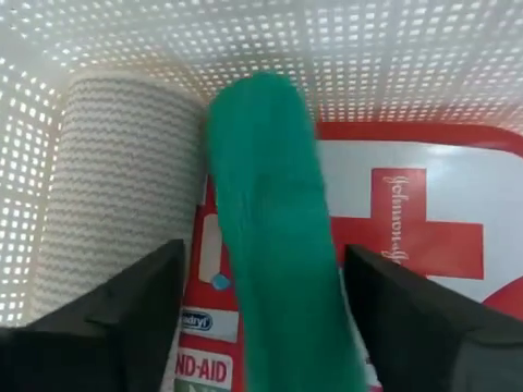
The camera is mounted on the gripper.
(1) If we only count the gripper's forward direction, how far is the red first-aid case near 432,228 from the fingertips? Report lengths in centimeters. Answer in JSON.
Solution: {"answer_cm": 1.2}
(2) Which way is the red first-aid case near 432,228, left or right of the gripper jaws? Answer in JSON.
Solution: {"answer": "right"}
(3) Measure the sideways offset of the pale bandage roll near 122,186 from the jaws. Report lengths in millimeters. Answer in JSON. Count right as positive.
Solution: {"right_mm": -48}
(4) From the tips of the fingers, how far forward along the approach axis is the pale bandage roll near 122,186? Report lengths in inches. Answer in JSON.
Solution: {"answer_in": 0.6}
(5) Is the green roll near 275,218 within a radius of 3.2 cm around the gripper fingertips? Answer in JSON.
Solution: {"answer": true}
